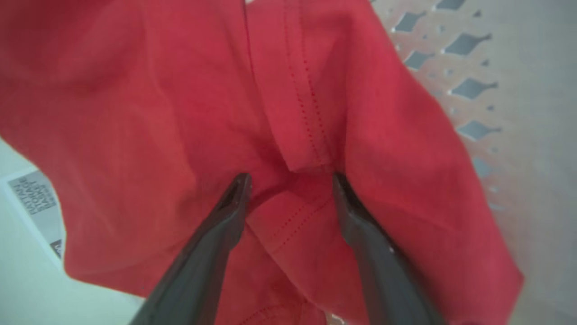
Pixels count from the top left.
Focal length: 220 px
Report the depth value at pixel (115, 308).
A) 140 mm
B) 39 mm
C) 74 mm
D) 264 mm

A

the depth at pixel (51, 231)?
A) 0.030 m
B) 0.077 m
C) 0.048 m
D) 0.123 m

D

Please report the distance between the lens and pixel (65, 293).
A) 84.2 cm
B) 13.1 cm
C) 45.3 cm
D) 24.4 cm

B

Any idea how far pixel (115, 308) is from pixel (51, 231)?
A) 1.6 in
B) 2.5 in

B

